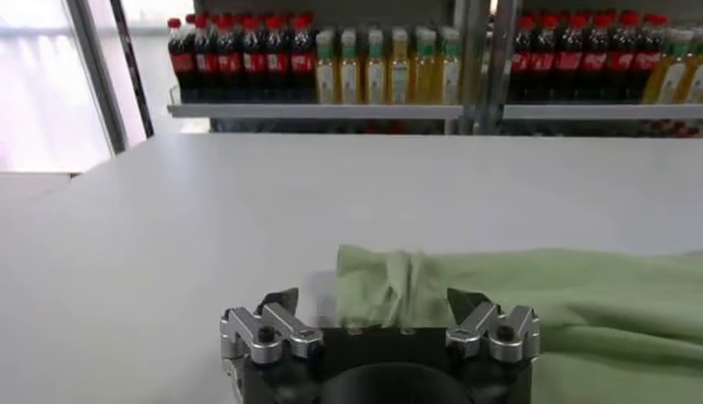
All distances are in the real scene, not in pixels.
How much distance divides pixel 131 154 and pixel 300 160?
246 millimetres

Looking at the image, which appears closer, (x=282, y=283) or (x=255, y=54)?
(x=282, y=283)

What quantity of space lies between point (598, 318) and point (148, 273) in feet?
1.063

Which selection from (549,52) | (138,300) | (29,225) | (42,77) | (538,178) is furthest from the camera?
(42,77)

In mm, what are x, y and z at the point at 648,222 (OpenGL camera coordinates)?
(287, -14, -347)

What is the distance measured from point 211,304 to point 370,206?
0.183 metres

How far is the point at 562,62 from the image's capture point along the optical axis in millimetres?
1006

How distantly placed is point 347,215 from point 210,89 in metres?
0.915

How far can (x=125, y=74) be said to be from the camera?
1.726 meters

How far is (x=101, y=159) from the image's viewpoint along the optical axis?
1.921 meters

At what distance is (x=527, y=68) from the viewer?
1.020 meters

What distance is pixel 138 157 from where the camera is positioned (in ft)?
1.656

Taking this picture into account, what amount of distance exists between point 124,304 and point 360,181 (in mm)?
265

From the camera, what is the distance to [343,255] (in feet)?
0.940

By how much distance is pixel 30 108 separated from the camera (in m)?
1.806

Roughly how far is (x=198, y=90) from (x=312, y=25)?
1.448 ft

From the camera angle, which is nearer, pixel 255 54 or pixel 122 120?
pixel 255 54

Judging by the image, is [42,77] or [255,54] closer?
[255,54]

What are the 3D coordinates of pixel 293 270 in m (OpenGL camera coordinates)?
(-0.046, -0.050, -0.287)

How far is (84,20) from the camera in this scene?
5.242 feet

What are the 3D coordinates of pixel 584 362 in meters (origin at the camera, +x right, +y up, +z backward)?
(0.138, -0.091, -0.211)

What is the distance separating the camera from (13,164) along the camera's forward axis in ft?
6.345

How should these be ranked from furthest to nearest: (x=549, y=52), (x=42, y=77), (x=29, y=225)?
(x=42, y=77)
(x=549, y=52)
(x=29, y=225)
